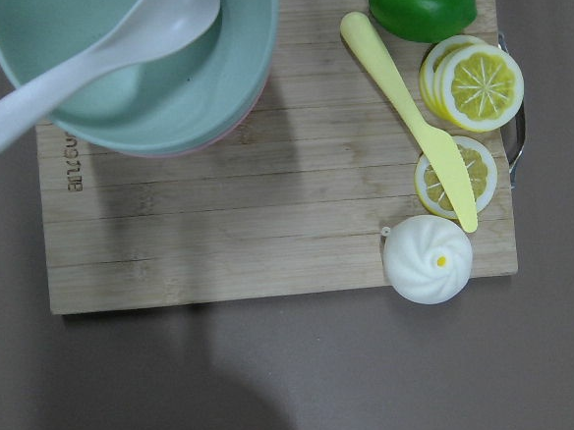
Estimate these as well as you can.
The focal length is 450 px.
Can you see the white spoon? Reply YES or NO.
YES
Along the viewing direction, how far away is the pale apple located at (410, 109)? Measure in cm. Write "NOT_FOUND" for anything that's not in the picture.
NOT_FOUND
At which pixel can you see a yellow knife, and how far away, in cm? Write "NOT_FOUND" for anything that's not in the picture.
(406, 116), 31.7 cm
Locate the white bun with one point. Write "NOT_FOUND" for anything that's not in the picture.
(428, 258)
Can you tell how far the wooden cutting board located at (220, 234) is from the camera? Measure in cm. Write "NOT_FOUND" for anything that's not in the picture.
31.8 cm
